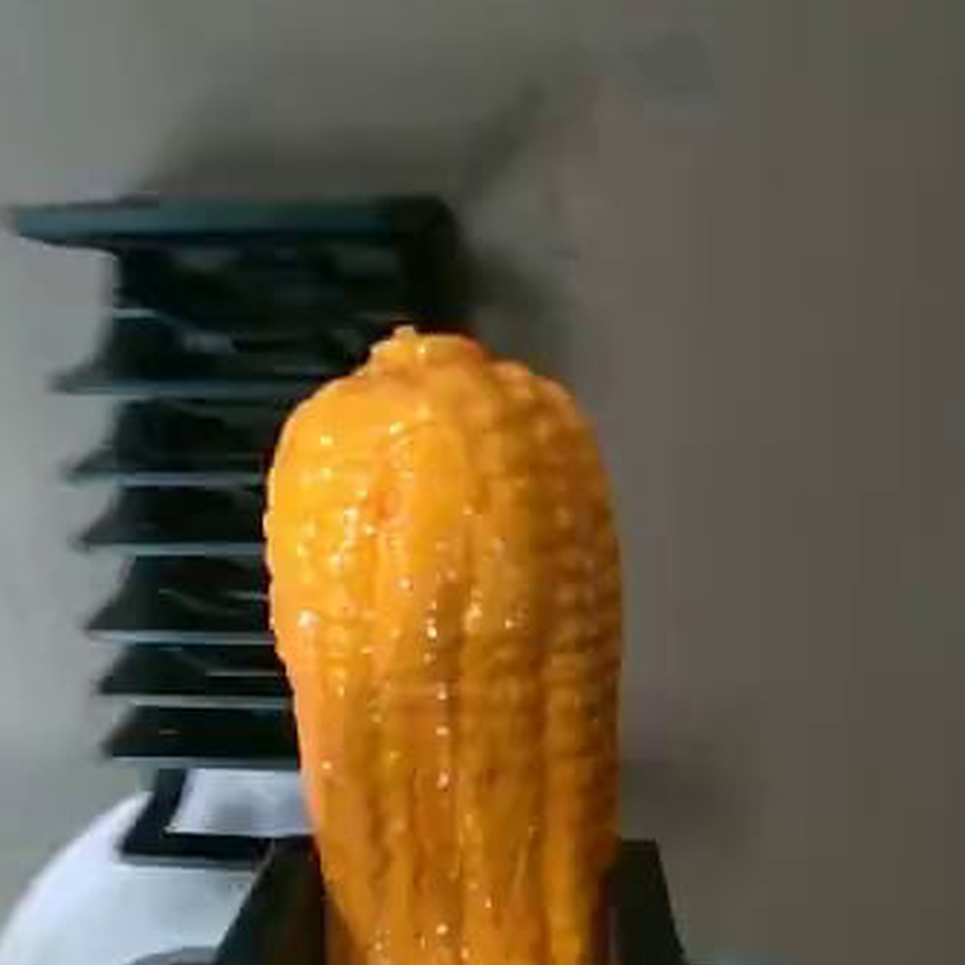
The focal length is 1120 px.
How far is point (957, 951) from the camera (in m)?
0.458
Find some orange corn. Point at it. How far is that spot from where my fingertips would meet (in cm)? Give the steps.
Where the fingertips would meet: pixel (471, 888), depth ≈ 15.6 cm
Orange corn: pixel (452, 639), depth ≈ 12.7 cm
Ahead = object depth − fingertip depth = 12.7 − 15.6 = -2.9 cm
Right of the fingertips ≈ -0.1 cm
Down from the fingertips ≈ -3.8 cm
Straight-line distance = √(ahead² + right² + down²) = √((-2.9)² + (-0.1)² + (-3.8)²) = 4.8 cm
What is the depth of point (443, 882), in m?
0.130
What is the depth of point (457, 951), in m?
0.130
